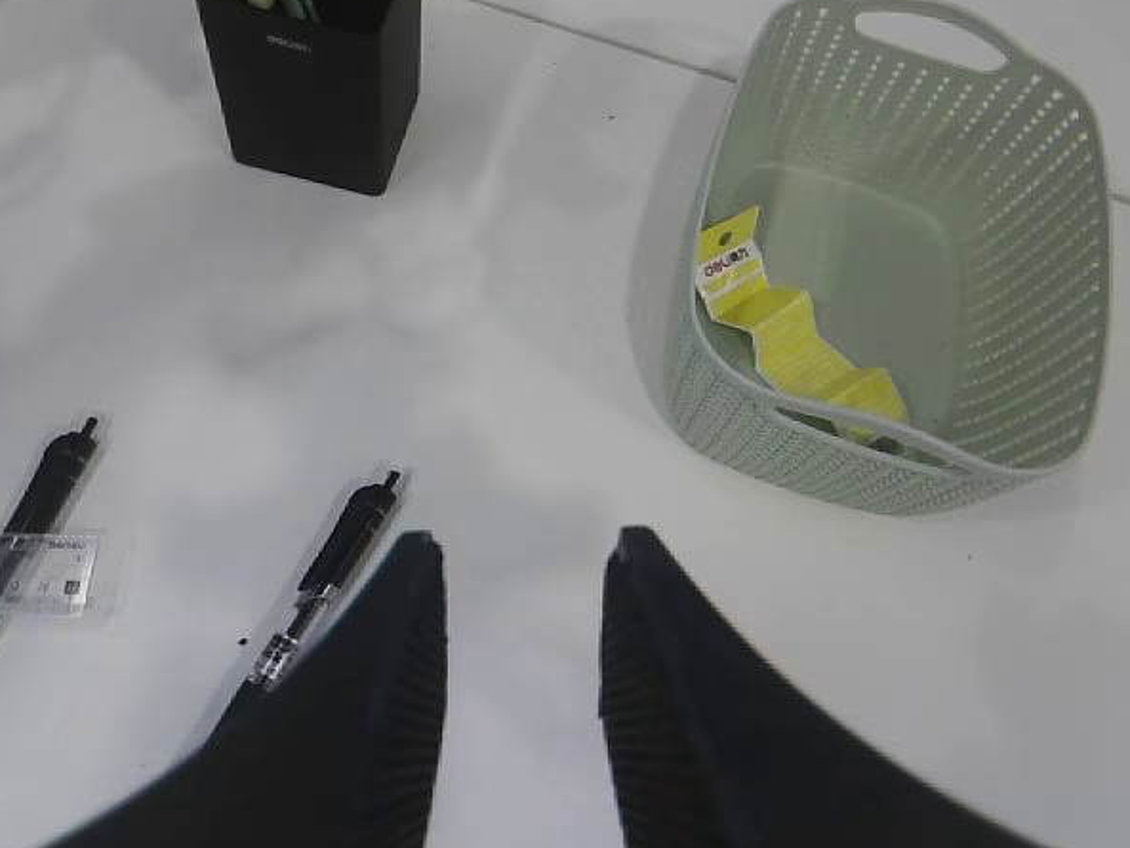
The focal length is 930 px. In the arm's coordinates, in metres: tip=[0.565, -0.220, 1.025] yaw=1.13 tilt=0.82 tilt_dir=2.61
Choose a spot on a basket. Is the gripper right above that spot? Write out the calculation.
Basket: at (930, 189)
Where the gripper would land: (448, 686)
Offset right in the picture ≈ 0.238 m
Offset up in the picture ≈ 0.234 m
Picture right, in the arm's axes = (cos(yaw), sin(yaw)) = (cos(1.13), sin(1.13)) = (0.427, 0.904)
Picture up, in the arm's axes = (-sin(yaw), cos(yaw)) = (-0.904, 0.427)
Move = offset right × picture right + offset up × picture up = 0.238 × (0.427, 0.904) + 0.234 × (-0.904, 0.427) = (-0.110, 0.315) m
New position = tip + move = (0.565, -0.220) + (-0.110, 0.315) = (0.455, 0.095) m
Length of the move = √((-0.110)² + 0.315²) = 0.334 m
Lined up (within 0.02 m)? 0.334 ≥ 0.02, so no
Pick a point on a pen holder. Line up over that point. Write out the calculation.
Pen holder: at (321, 94)
Where the gripper would land: (448, 686)
Offset right in the picture ≈ -0.058 m
Offset up in the picture ≈ 0.233 m
Picture right, in the arm's axes = (cos(yaw), sin(yaw)) = (cos(1.13), sin(1.13)) = (0.427, 0.904)
Picture up, in the arm's axes = (-sin(yaw), cos(yaw)) = (-0.904, 0.427)
Move = offset right × picture right + offset up × picture up = -0.058 × (0.427, 0.904) + 0.233 × (-0.904, 0.427) = (-0.235, 0.047) m
New position = tip + move = (0.565, -0.220) + (-0.235, 0.047) = (0.330, -0.173) m
Length of the move = √((-0.235)² + 0.047²) = 0.240 m
Already lined up (within 0.02 m)? 0.240 ≥ 0.02, so no
